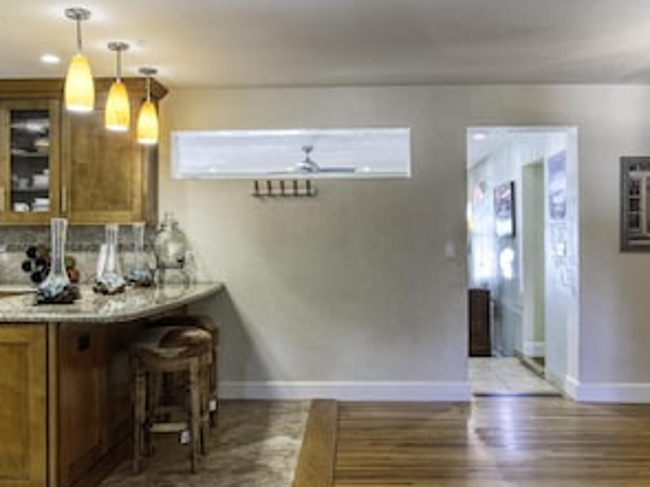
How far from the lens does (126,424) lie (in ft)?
11.6

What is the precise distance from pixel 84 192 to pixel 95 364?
1.84 m

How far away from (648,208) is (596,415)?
5.43ft

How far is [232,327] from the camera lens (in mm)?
4752

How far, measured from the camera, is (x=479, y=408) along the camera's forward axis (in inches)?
178

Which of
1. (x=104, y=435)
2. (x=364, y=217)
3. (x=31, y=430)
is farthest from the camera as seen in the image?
(x=364, y=217)

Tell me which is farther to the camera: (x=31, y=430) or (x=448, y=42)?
(x=448, y=42)

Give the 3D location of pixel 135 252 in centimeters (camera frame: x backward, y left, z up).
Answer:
(-477, 151, -7)

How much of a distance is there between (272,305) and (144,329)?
47.6 inches

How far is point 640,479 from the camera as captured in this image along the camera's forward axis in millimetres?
3177

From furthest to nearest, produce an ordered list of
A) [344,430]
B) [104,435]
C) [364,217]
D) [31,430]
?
[364,217] → [344,430] → [104,435] → [31,430]

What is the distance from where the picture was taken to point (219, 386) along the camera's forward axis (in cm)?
474

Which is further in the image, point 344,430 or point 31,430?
point 344,430

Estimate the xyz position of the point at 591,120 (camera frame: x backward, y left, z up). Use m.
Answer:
(-4.74, -2.08, 0.96)

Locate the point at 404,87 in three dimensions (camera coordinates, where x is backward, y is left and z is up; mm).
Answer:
(-4722, -618, 1222)

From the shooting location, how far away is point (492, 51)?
3863 millimetres

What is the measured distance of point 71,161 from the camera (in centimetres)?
449

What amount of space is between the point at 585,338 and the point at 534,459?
1.58 m

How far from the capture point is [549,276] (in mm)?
5562

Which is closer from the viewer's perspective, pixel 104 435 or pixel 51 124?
pixel 104 435

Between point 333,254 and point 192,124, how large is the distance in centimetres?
152

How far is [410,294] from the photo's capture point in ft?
15.5

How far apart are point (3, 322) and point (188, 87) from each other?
2.67 meters
